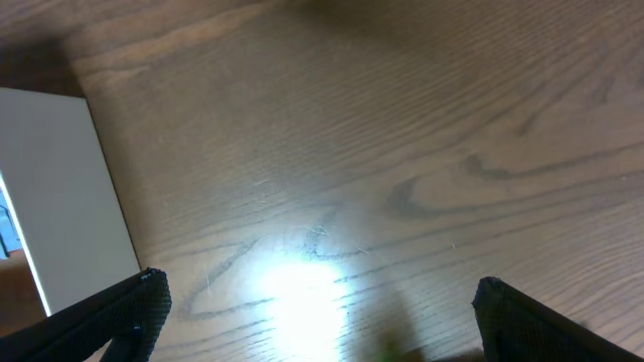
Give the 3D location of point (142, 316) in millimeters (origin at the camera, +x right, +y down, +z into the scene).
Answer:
(-46, 36, 85)

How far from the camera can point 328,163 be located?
298 mm

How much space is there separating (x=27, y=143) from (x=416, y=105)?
302mm

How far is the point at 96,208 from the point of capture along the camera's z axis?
27.2 cm

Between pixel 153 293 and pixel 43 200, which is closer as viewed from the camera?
pixel 153 293

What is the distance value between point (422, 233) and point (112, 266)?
272 mm

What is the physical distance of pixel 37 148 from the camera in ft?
0.773

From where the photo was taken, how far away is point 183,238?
30.9 centimetres

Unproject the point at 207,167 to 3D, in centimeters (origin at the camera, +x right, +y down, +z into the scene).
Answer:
(-10.2, -1.1, 30.0)

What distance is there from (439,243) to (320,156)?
0.458 ft

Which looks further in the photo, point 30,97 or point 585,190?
point 585,190

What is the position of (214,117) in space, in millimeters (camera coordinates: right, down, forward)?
(-94, -56, 293)

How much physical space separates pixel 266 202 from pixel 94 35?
21.1 cm

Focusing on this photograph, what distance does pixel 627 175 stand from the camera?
297 millimetres

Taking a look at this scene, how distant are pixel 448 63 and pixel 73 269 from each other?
338 millimetres

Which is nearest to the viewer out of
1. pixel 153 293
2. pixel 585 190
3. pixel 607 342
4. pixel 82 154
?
pixel 607 342

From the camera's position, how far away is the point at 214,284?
1.035ft

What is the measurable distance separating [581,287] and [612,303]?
0.035 metres

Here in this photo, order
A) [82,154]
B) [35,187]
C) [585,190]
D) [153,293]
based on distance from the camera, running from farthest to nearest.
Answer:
1. [585,190]
2. [82,154]
3. [35,187]
4. [153,293]

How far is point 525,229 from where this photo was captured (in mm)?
306

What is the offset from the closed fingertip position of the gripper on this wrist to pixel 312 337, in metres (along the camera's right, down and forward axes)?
(-0.006, 0.122, 0.228)

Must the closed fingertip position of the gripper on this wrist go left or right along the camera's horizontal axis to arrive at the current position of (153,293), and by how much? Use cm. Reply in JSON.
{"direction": "left", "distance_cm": 4.6}

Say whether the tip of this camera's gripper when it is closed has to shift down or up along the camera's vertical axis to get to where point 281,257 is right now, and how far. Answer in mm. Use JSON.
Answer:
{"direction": "down", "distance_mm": 40}

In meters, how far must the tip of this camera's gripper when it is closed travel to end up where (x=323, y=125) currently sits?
0.216

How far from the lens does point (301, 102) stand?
0.291 m

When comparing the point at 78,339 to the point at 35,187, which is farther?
the point at 35,187

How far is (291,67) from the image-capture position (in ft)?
0.941
